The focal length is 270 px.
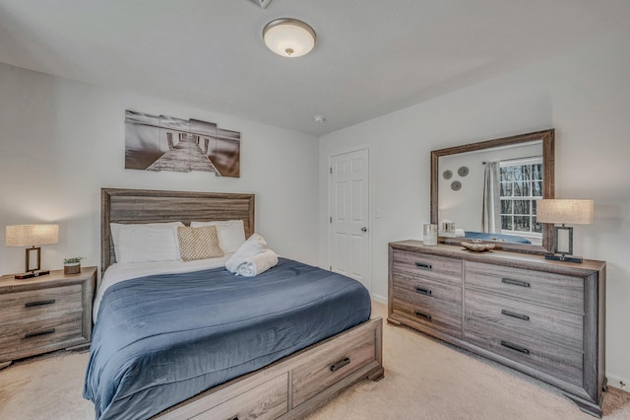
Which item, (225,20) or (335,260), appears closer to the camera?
(225,20)

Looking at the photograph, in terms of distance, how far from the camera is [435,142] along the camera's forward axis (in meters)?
3.04

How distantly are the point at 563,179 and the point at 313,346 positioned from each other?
93.1 inches

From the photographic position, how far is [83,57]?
2223mm

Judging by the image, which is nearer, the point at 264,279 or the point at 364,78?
the point at 264,279

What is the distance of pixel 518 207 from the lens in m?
2.38

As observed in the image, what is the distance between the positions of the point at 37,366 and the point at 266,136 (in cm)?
331

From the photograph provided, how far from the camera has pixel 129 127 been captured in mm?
2908

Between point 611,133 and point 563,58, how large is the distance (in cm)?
71

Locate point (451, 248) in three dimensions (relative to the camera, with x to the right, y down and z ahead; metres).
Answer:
(1.30, 0.37, 2.55)

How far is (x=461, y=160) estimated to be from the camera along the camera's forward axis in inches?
110

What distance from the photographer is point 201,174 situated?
3.39 metres

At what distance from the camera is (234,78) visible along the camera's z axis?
2549 millimetres

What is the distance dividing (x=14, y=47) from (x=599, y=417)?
15.9 ft

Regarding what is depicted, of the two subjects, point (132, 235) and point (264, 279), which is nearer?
point (264, 279)

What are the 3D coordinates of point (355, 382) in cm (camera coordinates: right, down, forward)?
(28, 117, 182)

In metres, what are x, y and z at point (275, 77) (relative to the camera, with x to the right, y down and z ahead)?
(-0.38, -1.25, 2.53)

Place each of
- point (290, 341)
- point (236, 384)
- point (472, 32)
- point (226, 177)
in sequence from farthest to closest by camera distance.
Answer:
1. point (226, 177)
2. point (472, 32)
3. point (290, 341)
4. point (236, 384)

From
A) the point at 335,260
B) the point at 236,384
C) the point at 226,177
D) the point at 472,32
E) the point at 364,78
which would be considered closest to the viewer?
the point at 236,384

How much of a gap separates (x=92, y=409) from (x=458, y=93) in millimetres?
3983

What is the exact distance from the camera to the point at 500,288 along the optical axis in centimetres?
211

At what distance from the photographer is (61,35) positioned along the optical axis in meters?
1.94

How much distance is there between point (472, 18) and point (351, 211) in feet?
8.75
